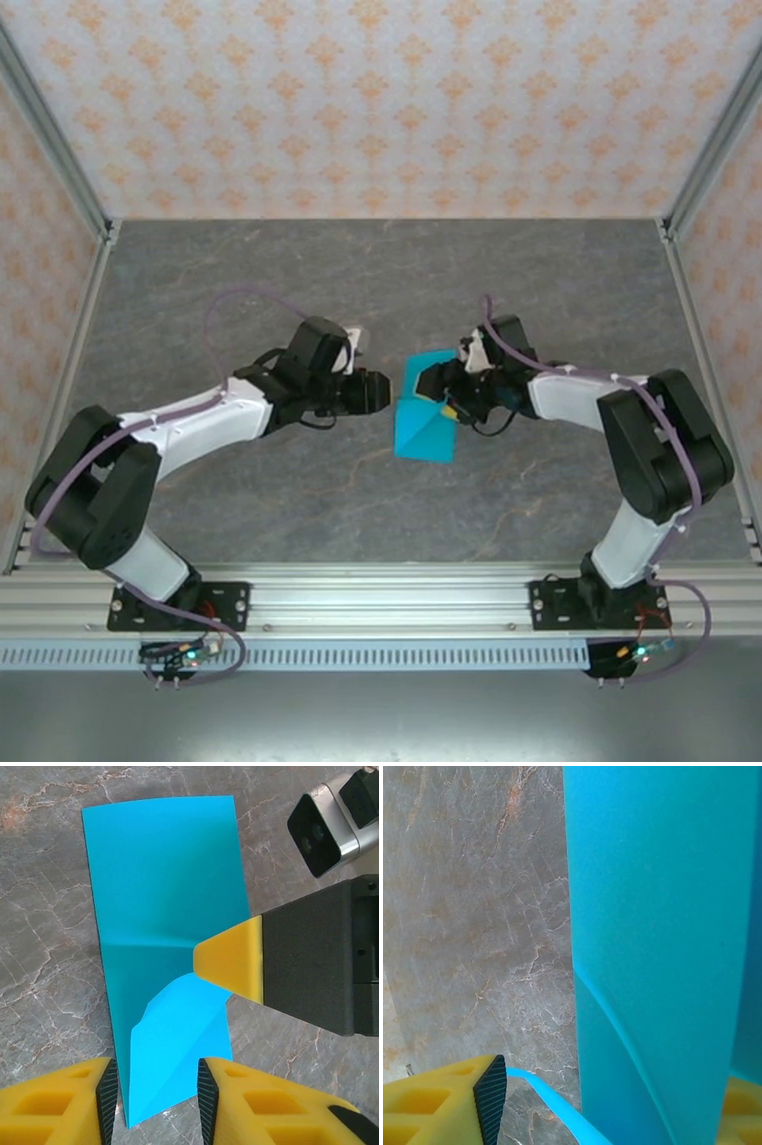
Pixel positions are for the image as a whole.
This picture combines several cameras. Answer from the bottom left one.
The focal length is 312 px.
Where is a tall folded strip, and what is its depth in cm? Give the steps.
Position in the image: (161, 892)
Endpoints: (156, 799), (196, 1081)
Size in pixels = √((196 - 156)² + (1081 - 799)²) = 285 px
Actual size ≈ 18.8 cm
Distance = focal length × actual size / size in pixels = 312 × 18.8 / 285 = 20.6 cm
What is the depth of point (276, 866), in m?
0.286
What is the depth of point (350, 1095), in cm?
32.7
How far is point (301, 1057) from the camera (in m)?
0.284
